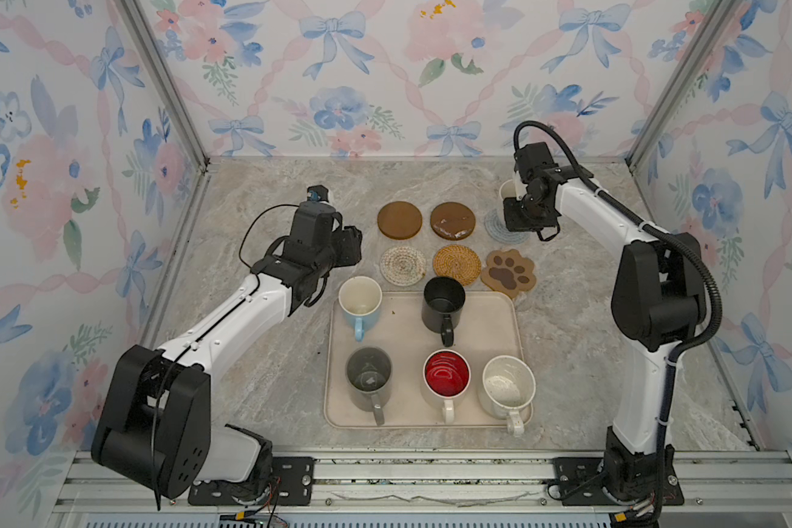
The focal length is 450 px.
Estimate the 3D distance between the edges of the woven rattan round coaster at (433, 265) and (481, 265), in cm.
10.9
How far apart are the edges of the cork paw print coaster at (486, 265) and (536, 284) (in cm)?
11.2
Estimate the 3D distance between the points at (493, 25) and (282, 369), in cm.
83.4
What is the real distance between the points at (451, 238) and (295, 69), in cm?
53.8
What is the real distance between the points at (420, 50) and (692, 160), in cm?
67.3
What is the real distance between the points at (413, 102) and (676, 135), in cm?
64.4
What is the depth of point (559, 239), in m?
1.074
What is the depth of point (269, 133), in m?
1.207
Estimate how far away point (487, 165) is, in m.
1.223
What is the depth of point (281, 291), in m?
0.587
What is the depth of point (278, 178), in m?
1.190
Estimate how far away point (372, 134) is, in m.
1.205
